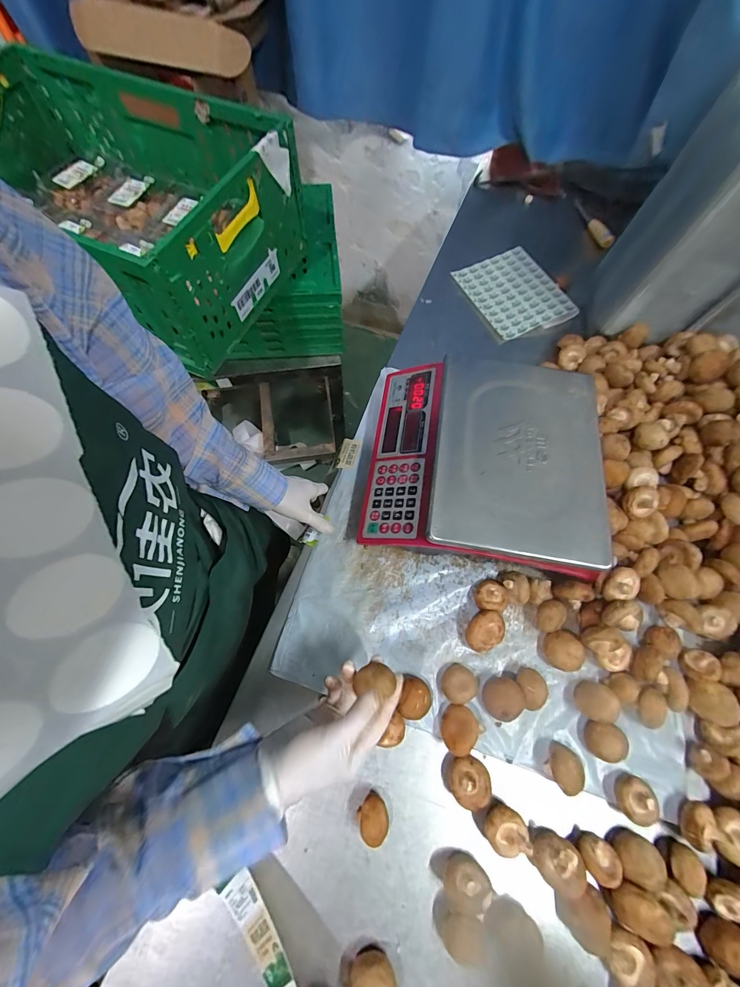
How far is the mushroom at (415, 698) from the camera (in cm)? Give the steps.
Edges: (414, 675), (414, 721)
Real size ≈ 5.6 cm
Apparent size = 721 - 675 = 46 px
Focal length ≈ 360 px
Distance from the camera = focal length · real size / apparent size = 360 · 5.6 / 46 = 43.8 cm
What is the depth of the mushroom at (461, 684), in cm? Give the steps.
Edges: (458, 663), (458, 705)
Real size ≈ 5.1 cm
Apparent size = 705 - 663 = 42 px
Distance from the camera = focal length · real size / apparent size = 360 · 5.1 / 42 = 43.7 cm
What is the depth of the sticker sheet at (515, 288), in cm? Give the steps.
Edges: (450, 275), (578, 314)
Real size ≈ 27.8 cm
Apparent size = √((578 - 450)² + (314 - 275)²) = 134 px
Distance from the camera = focal length · real size / apparent size = 360 · 27.8 / 134 = 74.7 cm
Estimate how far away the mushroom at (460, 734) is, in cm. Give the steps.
Edges: (459, 704), (459, 757)
Real size ≈ 6.3 cm
Apparent size = 757 - 704 = 53 px
Distance from the camera = focal length · real size / apparent size = 360 · 6.3 / 53 = 42.8 cm
